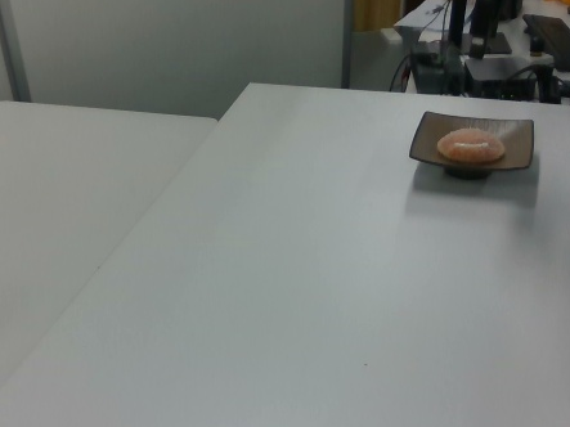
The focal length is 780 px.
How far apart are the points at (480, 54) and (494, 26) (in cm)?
9.7
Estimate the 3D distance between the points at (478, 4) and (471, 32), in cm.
4.2
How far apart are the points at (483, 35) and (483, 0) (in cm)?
5.0
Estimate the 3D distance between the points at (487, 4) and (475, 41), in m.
0.065
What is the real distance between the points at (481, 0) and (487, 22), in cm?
3.3
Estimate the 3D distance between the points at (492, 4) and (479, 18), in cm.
2.6
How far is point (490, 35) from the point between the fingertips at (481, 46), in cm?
4.4
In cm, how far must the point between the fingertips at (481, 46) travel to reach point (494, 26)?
4.8
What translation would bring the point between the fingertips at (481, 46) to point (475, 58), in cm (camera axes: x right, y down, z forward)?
-2.2, 2.9, -3.3
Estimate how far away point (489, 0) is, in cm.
115.5
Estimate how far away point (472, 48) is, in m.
1.220
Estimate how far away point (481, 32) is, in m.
1.184
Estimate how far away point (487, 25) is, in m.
1.174
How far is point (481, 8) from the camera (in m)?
1.165
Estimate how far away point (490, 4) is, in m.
1.157
